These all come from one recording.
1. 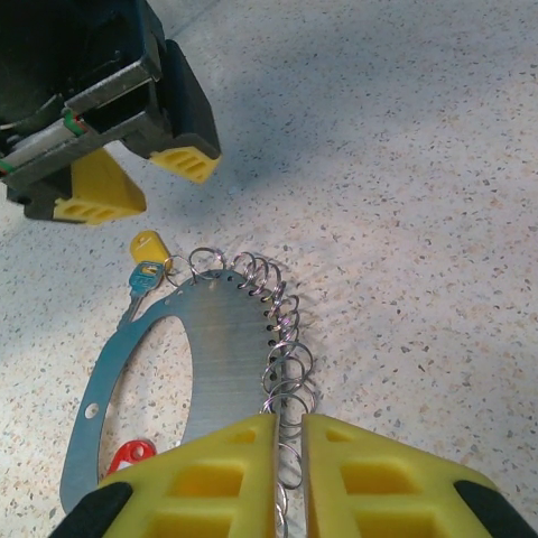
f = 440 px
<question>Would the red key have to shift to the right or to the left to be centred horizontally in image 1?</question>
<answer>right</answer>
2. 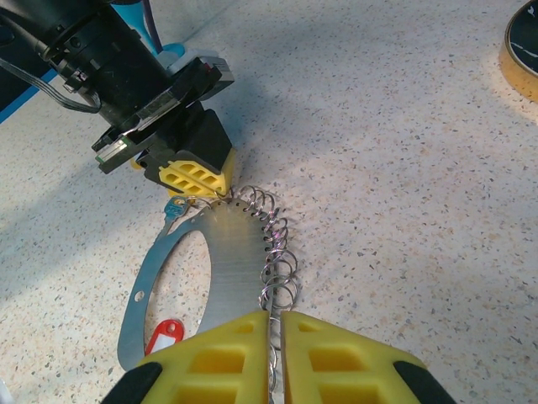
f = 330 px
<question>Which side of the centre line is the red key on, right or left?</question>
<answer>left</answer>
